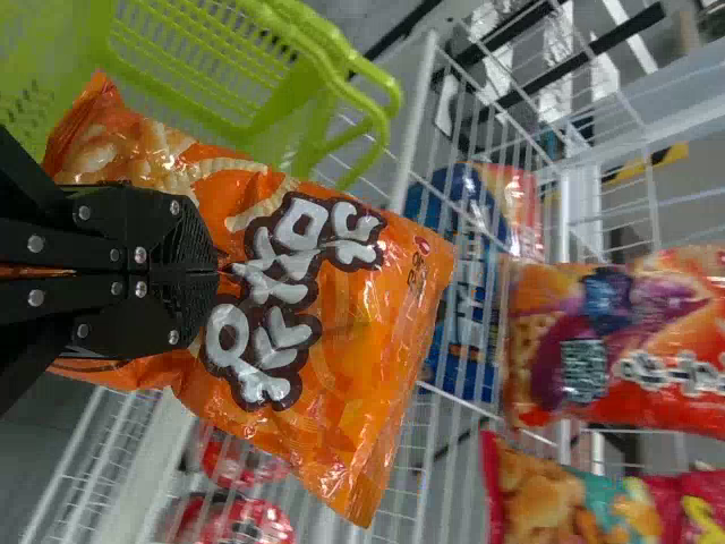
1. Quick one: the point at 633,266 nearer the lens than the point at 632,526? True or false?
False
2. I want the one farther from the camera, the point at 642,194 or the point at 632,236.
point at 642,194
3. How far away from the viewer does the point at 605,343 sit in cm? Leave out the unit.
33.4
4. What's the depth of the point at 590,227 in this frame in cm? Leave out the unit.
165.5
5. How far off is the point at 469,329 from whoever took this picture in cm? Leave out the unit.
44.6
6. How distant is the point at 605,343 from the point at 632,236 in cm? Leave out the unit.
109.6
